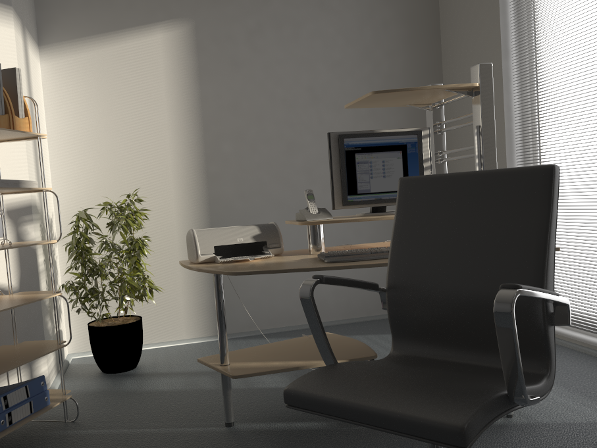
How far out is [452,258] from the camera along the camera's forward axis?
5.51ft

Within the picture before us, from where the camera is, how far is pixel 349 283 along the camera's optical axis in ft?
5.48

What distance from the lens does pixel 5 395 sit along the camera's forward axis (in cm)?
242

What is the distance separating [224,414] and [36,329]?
4.22 feet

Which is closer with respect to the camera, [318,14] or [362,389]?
[362,389]

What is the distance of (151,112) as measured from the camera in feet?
13.6

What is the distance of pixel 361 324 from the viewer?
4467mm

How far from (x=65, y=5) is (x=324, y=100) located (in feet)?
6.31

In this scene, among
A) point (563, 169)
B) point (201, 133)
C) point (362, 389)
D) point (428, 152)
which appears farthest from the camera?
point (201, 133)

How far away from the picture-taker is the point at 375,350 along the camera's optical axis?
3.69 meters

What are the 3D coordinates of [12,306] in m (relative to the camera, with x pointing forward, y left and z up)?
(2.45, 1.20, -0.35)

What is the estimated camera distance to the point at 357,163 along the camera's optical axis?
2847 millimetres

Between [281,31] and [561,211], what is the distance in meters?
2.35

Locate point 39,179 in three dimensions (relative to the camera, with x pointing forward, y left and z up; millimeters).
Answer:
(3536, 1568, 270)

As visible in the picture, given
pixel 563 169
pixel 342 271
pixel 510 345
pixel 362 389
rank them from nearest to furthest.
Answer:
1. pixel 510 345
2. pixel 362 389
3. pixel 563 169
4. pixel 342 271

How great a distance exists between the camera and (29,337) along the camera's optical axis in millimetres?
3140

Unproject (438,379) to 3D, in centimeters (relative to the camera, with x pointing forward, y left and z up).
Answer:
(141, -34, -38)

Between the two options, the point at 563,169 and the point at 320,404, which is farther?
the point at 563,169

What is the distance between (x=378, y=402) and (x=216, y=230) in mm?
1602

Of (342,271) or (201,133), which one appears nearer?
(201,133)

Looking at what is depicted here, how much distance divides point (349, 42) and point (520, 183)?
318 centimetres

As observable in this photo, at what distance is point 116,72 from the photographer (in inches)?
161

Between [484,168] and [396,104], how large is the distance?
2.04ft
